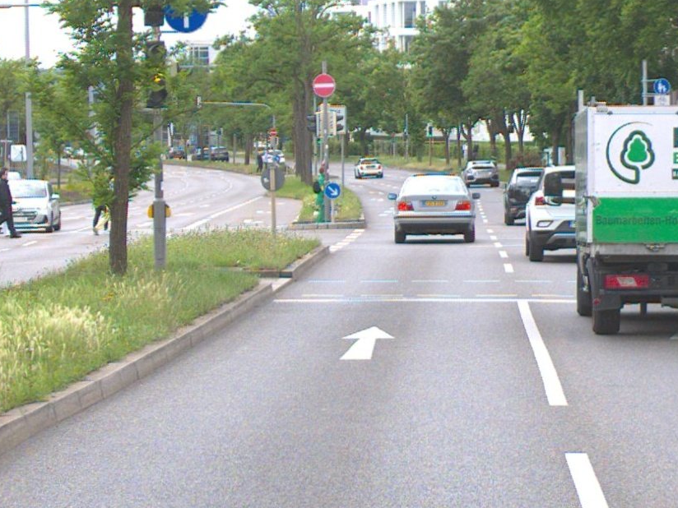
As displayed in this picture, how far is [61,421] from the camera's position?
16.1 meters

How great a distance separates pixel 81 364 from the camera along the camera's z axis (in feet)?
62.4

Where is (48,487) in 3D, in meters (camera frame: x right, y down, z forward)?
(-1.39, 1.11, 13.51)

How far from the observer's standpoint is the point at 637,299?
25.0 meters

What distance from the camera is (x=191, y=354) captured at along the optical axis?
22.4 metres

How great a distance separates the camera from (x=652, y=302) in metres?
25.4

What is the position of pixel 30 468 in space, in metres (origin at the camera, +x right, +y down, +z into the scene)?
(-1.57, 1.09, 14.37)

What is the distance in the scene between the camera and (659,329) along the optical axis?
975 inches

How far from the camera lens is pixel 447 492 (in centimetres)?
1338

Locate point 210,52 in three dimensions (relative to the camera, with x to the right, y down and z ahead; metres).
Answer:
(-1.45, -2.26, 31.72)

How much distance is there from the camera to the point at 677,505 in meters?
13.0

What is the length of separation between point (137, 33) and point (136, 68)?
0.57 metres

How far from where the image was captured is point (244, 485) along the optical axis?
13.7 meters
